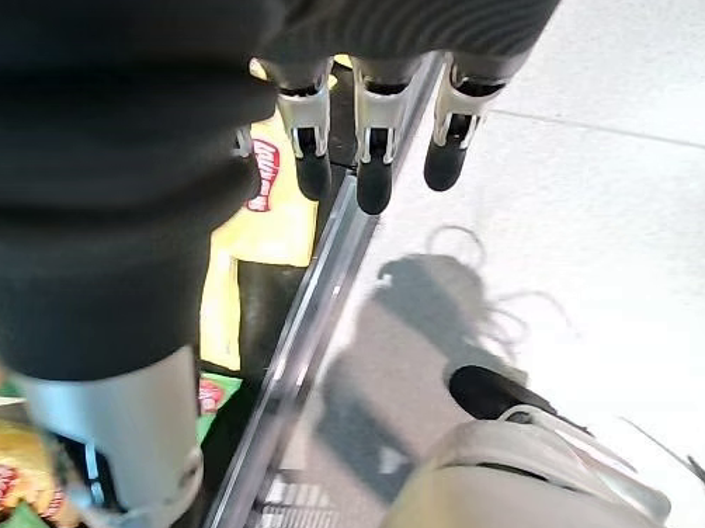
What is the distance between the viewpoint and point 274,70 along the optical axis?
0.452ft

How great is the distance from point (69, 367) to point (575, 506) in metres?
0.199

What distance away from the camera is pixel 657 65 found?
27.65 inches

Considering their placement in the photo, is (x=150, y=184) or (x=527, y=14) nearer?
(x=150, y=184)

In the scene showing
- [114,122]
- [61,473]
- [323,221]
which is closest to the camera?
[114,122]

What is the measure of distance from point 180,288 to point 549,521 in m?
0.178

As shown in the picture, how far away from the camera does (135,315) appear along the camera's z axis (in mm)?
64

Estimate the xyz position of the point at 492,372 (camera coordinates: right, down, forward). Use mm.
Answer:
(198, 157, 648)

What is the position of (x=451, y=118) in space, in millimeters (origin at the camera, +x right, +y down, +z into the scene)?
(32, -48, 156)

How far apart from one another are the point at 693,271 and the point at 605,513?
0.589m

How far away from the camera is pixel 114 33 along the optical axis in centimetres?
4.6

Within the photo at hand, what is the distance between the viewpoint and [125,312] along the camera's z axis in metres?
0.063

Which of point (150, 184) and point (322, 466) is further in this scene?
point (322, 466)

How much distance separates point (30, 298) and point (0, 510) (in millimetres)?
531

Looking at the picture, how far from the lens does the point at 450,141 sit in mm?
165

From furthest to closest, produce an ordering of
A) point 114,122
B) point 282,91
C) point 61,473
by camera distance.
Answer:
1. point 282,91
2. point 61,473
3. point 114,122

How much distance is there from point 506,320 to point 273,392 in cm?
35.3

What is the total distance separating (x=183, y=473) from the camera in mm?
85

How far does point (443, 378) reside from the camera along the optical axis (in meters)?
0.654

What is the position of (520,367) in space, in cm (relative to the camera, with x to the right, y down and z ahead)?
(23.6, 14.8, 64.8)

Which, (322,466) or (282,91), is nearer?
(282,91)

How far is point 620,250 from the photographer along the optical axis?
2.170 feet
